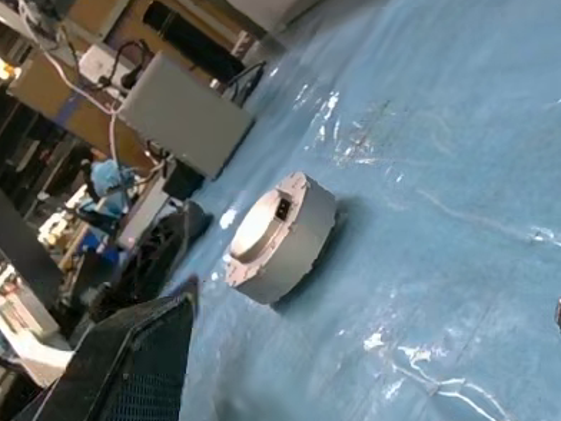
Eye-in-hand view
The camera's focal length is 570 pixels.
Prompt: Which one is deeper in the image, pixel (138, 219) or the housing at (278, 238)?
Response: pixel (138, 219)

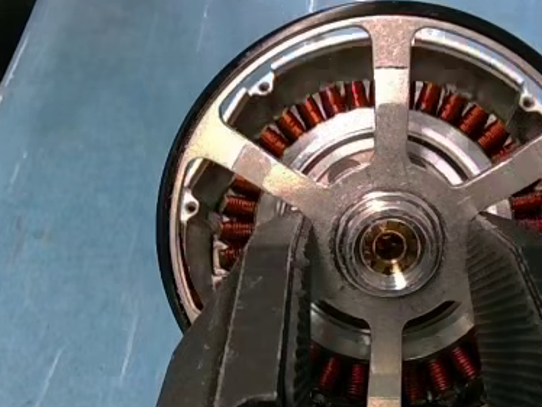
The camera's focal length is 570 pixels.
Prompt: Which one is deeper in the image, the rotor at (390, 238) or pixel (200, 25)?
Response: pixel (200, 25)

